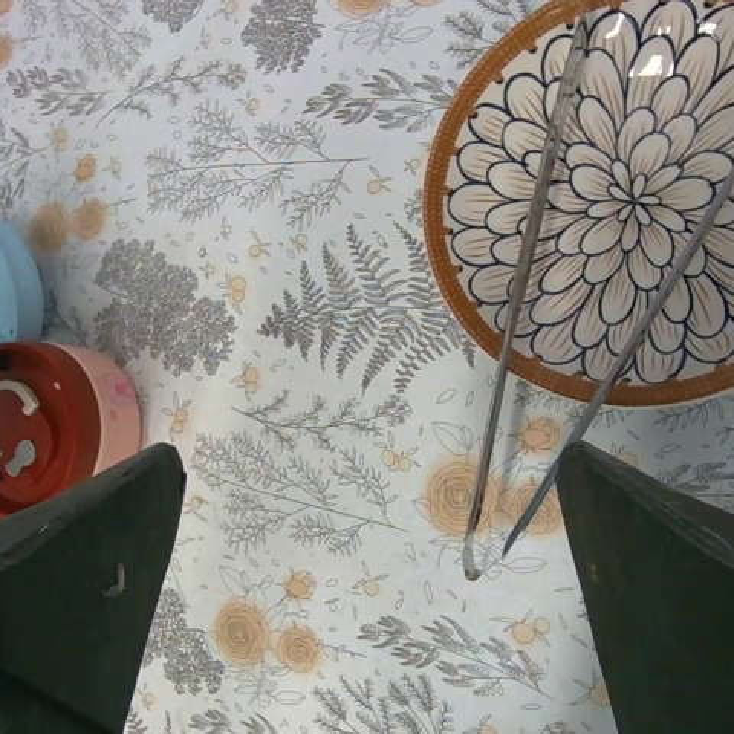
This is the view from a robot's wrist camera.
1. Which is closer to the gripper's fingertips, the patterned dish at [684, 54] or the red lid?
The patterned dish.
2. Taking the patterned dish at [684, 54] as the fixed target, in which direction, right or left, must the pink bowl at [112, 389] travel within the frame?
Right.
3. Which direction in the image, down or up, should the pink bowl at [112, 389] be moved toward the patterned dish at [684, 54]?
Up.
